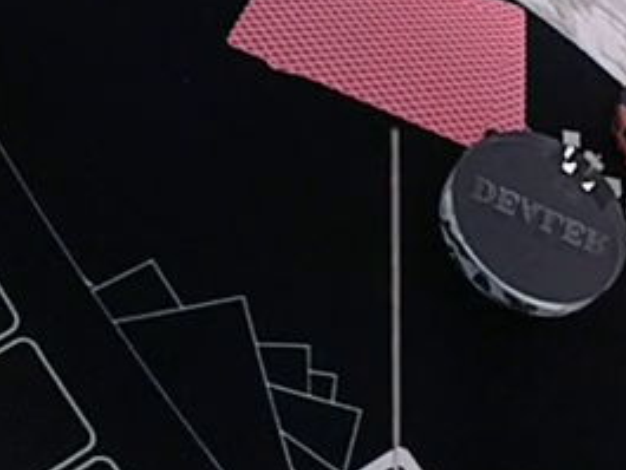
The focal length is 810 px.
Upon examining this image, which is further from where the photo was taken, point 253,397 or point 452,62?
point 452,62

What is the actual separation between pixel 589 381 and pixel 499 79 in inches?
4.30

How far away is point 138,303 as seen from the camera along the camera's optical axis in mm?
206

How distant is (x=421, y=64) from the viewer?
26.6 cm

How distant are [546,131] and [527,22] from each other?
2.00 inches

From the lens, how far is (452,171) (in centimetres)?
23.9

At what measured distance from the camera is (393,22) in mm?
273

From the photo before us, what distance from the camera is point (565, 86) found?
278 millimetres

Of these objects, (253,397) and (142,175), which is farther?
(142,175)

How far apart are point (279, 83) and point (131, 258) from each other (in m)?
0.076

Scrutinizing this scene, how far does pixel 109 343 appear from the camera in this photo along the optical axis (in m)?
0.199

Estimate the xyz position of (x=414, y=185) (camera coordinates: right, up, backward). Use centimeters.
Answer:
(3.0, 1.5, -24.3)

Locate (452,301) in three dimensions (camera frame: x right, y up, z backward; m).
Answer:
(0.039, -0.019, -0.226)

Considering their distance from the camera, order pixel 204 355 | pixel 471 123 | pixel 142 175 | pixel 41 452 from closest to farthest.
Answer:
pixel 41 452 < pixel 204 355 < pixel 142 175 < pixel 471 123

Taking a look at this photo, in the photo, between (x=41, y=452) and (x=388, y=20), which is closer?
(x=41, y=452)

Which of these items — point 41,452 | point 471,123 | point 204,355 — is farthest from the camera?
point 471,123

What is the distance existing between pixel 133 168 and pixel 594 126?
0.158 metres

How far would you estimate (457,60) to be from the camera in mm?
271

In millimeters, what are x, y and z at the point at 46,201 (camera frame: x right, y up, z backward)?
(-72, 8, -213)

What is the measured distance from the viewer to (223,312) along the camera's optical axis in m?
0.210

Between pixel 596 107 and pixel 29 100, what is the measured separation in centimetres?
19.2

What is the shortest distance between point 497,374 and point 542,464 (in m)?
0.028

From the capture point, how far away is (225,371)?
202 millimetres
